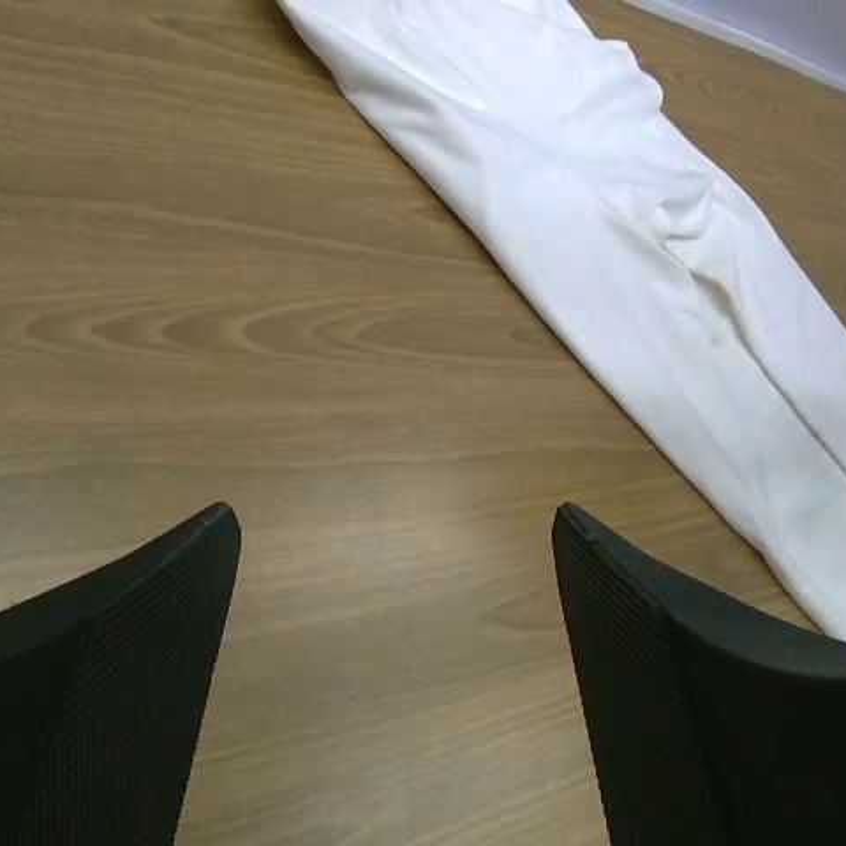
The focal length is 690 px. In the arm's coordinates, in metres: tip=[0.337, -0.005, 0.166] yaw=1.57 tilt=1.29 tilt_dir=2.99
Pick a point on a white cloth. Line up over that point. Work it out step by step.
White cloth: at (527, 118)
Spot straight below the gripper: (225, 603)
Error right in the picture ≈ 0.155 m
Error up in the picture ≈ 0.311 m
Picture right, in the arm's axes = (cos(yaw), sin(yaw)) = (cos(1.57), sin(1.57)) = (0.001, 1.000)
Picture up, in the arm's axes = (-sin(yaw), cos(yaw)) = (-1.000, 0.001)
Move = error right × picture right + error up × picture up = 0.155 × (0.001, 1.000) + 0.311 × (-1.000, 0.001) = (-0.311, 0.155) m
Target = tip + move = (0.337, -0.005) + (-0.311, 0.155) = (0.026, 0.150) m
Distance to move = √((-0.311)² + 0.155²) = 0.347 m
Lined up before the move (within 0.02 m)? 0.347 ≥ 0.02, so no
